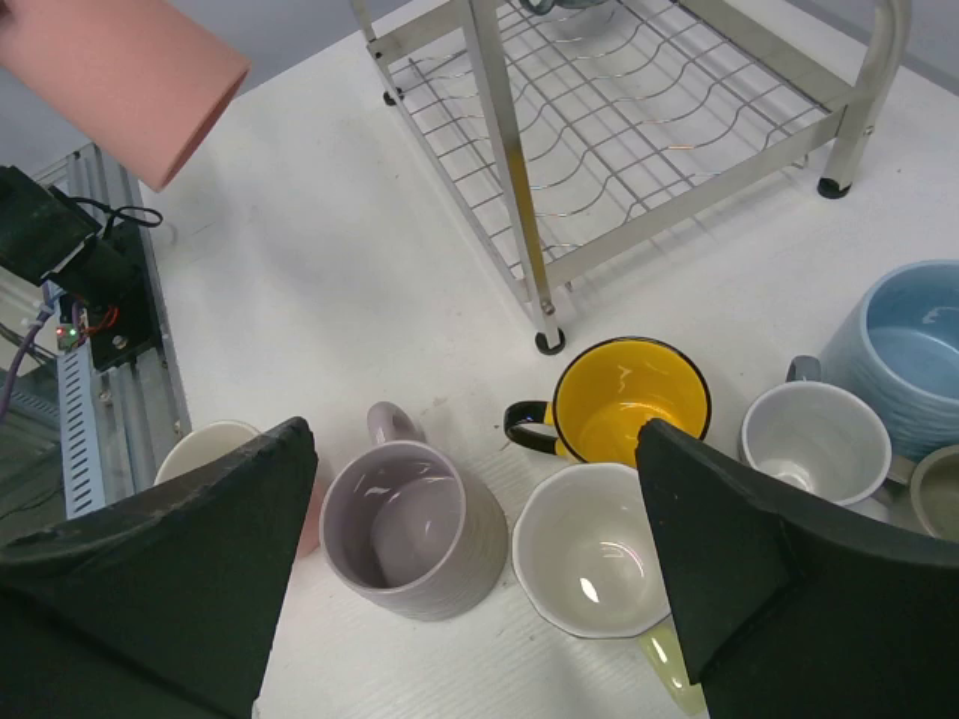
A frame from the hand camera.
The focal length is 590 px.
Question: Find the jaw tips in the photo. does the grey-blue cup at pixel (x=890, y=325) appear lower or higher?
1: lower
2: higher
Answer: 2

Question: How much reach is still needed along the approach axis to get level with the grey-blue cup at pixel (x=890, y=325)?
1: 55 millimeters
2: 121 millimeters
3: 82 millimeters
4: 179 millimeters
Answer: 4

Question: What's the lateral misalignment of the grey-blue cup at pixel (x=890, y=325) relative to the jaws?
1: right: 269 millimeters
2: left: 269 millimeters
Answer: 1

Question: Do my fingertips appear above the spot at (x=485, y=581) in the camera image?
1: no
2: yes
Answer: 2

